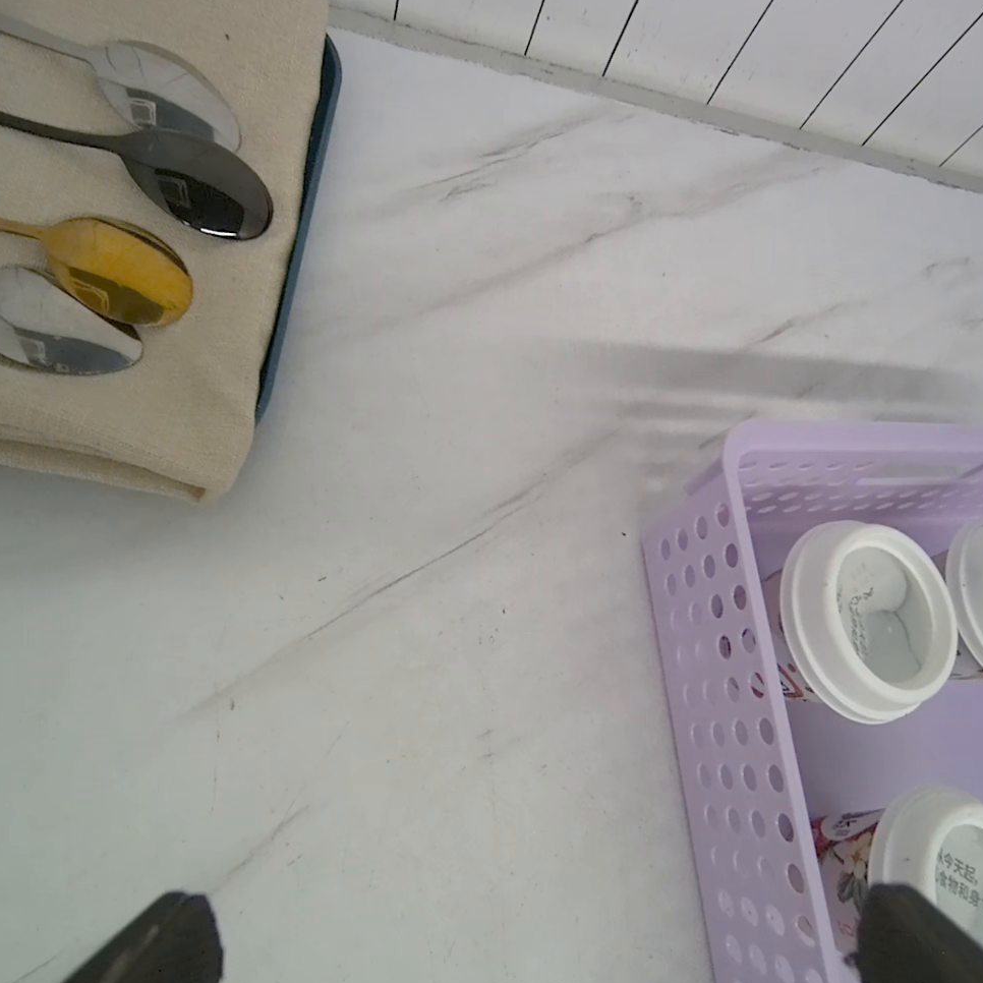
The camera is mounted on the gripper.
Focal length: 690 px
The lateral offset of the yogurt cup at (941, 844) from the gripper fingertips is fourteen centimetres right.
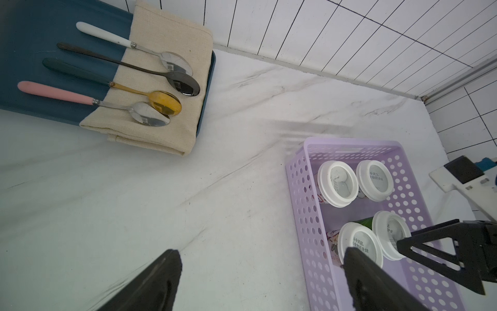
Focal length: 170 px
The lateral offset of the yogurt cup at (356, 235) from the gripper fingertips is fifteen centimetres right.
